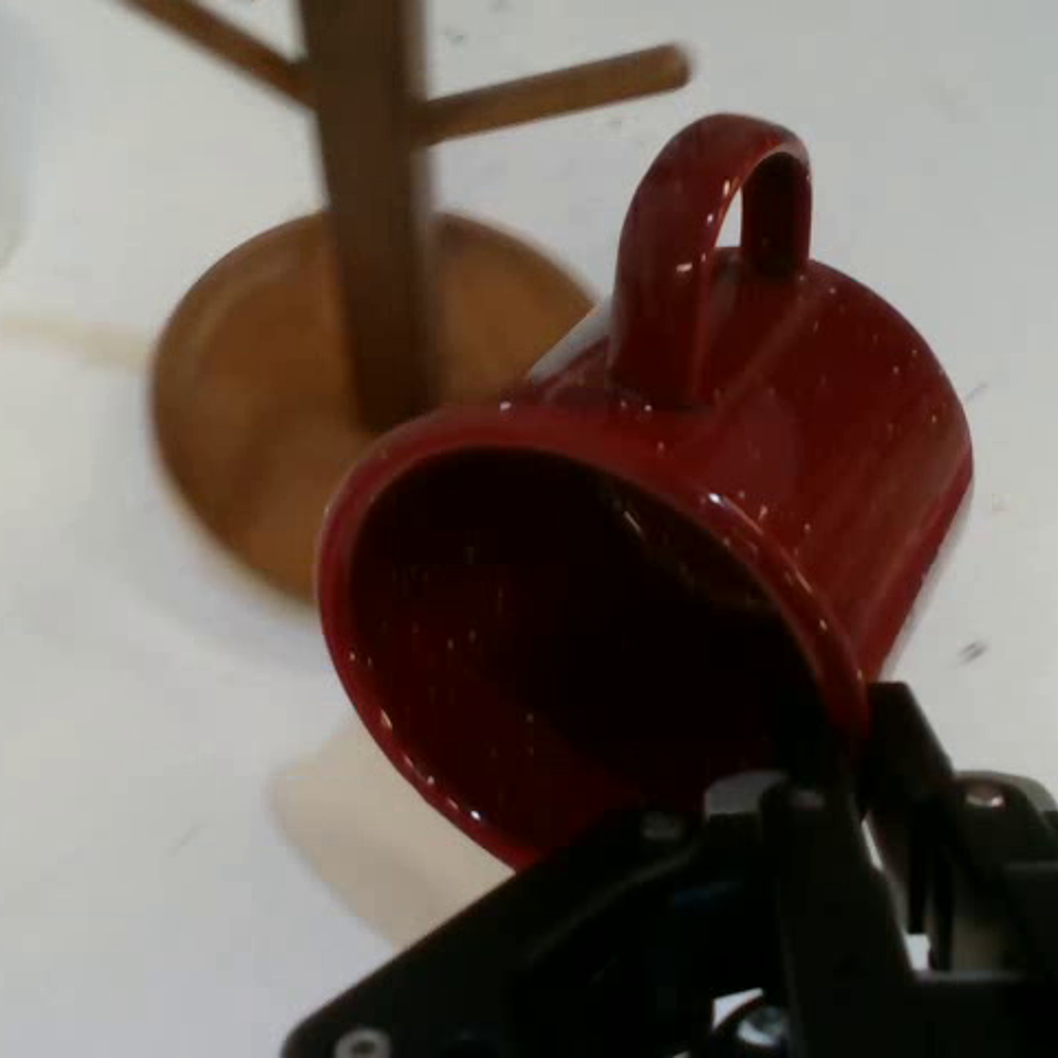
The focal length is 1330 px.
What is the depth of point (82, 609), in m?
0.389
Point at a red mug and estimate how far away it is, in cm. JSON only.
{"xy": [583, 574], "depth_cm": 24.6}
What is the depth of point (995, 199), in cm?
49.1
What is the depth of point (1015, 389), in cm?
45.2
